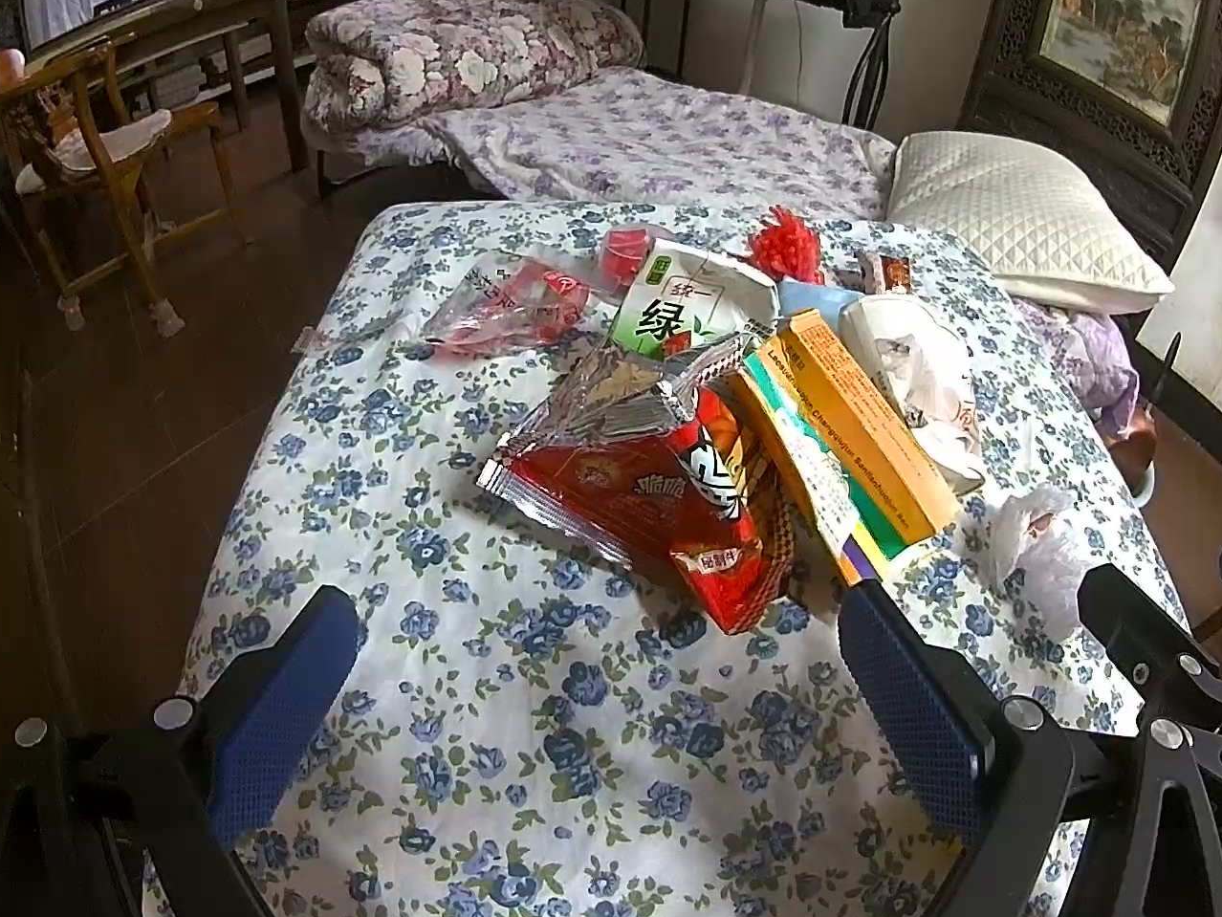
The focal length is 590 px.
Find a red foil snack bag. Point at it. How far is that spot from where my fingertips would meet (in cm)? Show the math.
Where the fingertips would meet: at (599, 576), depth: about 13.1 cm
Red foil snack bag: at (633, 460), depth: about 19.8 cm
Forward = object depth - fingertip depth = 19.8 - 13.1 = 6.7 cm
Right of the fingertips: about 1.2 cm
Down from the fingertips: about -2.2 cm
Distance = sqrt(forward^2 + right^2 + down^2) = sqrt(6.7^2 + 1.2^2 + (-2.2)^2) = 7.2 cm
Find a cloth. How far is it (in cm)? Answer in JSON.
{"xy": [569, 818], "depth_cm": 15.5}
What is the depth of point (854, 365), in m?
0.222
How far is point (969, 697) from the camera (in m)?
0.068
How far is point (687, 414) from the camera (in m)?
0.148
